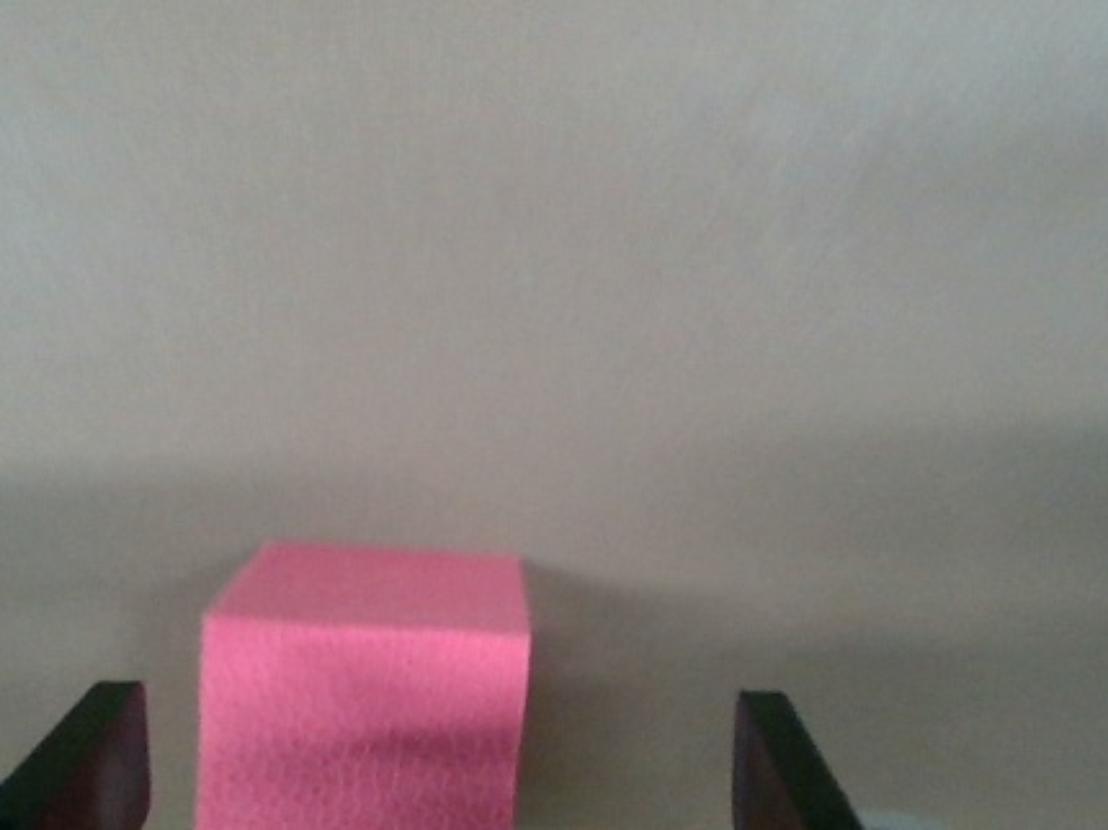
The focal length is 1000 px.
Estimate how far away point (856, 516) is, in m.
0.242
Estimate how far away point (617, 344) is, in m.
0.240
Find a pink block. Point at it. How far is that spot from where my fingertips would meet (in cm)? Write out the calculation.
Where the fingertips would meet: at (442, 739), depth ≈ 16.4 cm
Pink block: at (362, 671), depth ≈ 17.7 cm
Forward = object depth - fingertip depth = 17.7 - 16.4 = 1.3 cm
Right of the fingertips ≈ -1.5 cm
Down from the fingertips ≈ -0.7 cm
Total distance = sqrt(forward^2 + right^2 + down^2) = sqrt(1.3^2 + (-1.5)^2 + (-0.7)^2) = 2.1 cm
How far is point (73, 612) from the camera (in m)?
0.240
